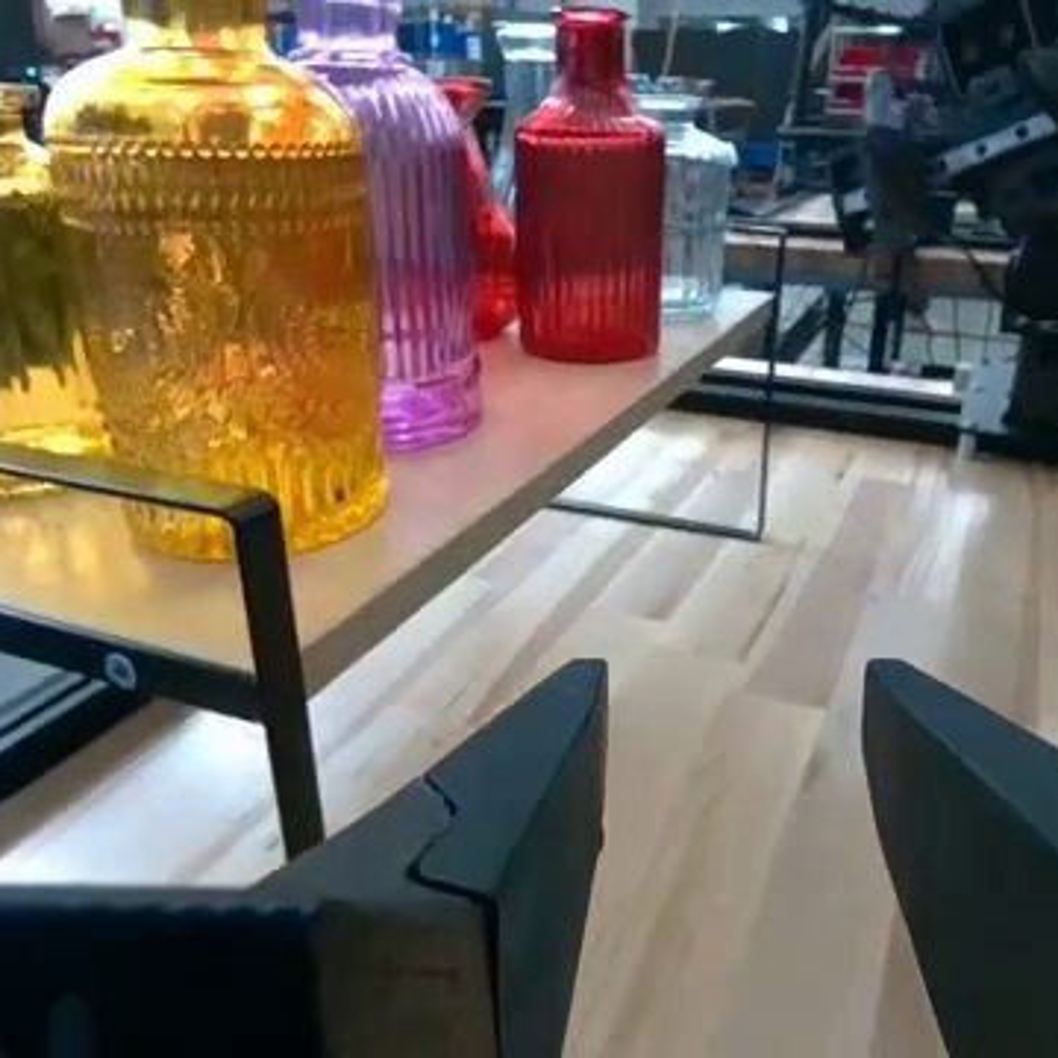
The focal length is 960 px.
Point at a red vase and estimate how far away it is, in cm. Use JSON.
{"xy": [586, 136], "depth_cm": 34.4}
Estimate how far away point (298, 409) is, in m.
0.205
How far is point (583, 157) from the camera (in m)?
0.345
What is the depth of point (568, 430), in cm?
30.9
